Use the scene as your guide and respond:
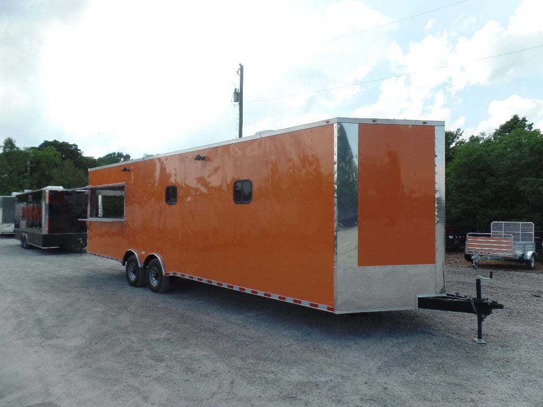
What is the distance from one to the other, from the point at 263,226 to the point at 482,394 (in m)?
3.71

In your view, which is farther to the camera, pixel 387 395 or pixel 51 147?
pixel 51 147

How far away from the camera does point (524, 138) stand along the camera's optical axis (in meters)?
17.4

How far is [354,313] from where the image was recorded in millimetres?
7203

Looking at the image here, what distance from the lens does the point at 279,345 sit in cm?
574

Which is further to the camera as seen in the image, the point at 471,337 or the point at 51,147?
the point at 51,147

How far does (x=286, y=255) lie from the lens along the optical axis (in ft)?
20.3

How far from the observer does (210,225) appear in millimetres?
7668

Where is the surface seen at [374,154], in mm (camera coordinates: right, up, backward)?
(1457, 696, -5754)

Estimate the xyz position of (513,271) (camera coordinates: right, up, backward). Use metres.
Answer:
(7.80, -2.20, -13.06)

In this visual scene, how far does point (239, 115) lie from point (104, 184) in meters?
9.16

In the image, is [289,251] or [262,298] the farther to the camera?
[262,298]

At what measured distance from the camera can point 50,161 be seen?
174ft

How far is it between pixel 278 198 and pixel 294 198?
13.3 inches

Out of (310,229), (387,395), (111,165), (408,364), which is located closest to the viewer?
(387,395)

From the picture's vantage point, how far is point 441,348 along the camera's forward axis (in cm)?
554

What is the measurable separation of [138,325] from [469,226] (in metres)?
16.2

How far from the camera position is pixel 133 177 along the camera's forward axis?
10.1m

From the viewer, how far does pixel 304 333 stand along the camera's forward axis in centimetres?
630

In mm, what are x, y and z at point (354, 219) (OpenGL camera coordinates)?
(1153, -225, -5633)

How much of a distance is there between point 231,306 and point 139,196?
3.72 m

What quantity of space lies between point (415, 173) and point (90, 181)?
31.1 feet

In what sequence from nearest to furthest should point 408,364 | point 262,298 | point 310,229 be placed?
point 408,364
point 310,229
point 262,298
